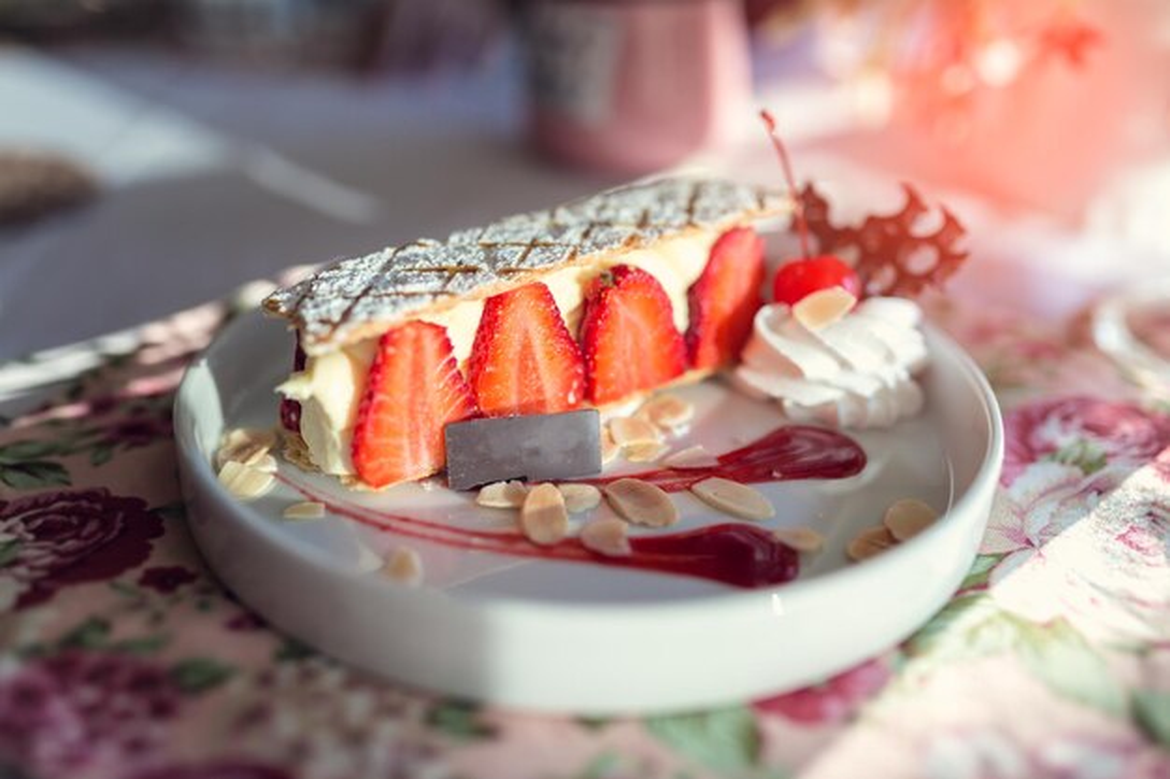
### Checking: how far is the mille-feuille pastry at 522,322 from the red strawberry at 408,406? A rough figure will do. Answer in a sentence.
The real-world distance between the mille-feuille pastry at 522,322 and the red strawberry at 408,406 is approximately 4 centimeters.

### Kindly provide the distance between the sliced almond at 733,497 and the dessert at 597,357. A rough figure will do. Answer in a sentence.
The sliced almond at 733,497 and the dessert at 597,357 sit about 6 centimeters from each other.

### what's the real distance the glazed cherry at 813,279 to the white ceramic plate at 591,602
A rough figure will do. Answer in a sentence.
The white ceramic plate at 591,602 lies at a distance from the glazed cherry at 813,279 of about 13 centimeters.

